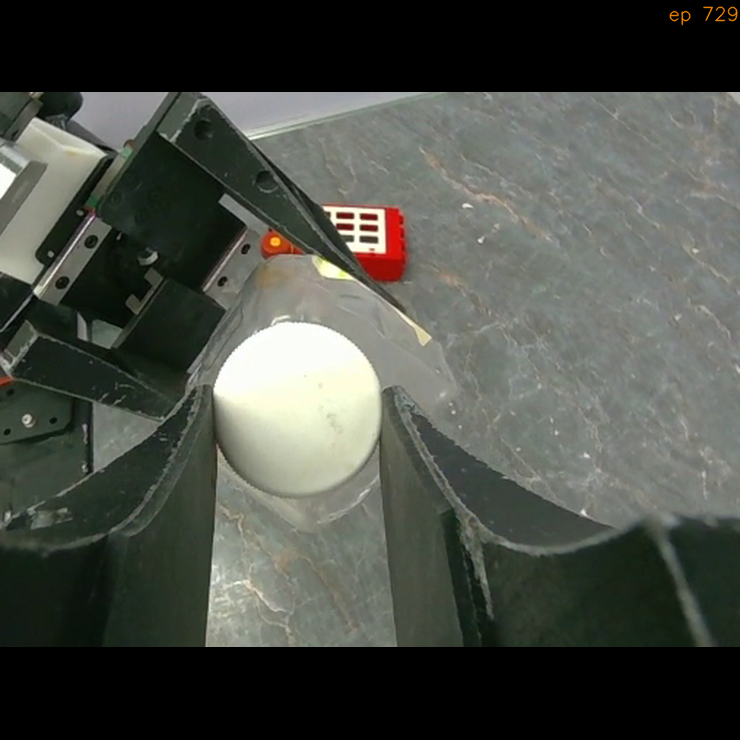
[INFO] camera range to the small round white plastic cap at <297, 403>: 13 cm.
